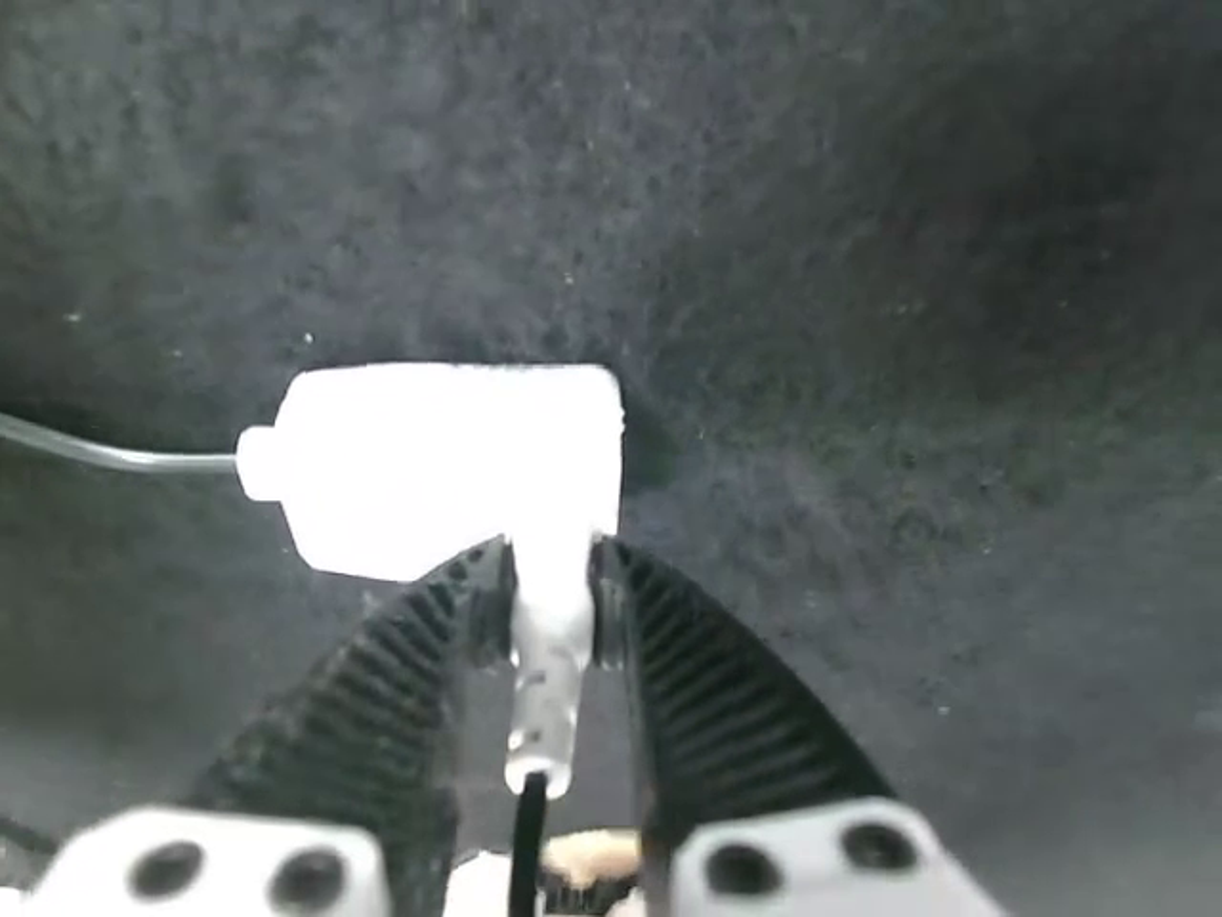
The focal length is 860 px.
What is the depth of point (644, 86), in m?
0.098
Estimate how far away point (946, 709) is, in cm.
17.9
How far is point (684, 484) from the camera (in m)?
0.140
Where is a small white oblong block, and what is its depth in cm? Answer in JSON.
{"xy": [396, 467], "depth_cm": 12.4}
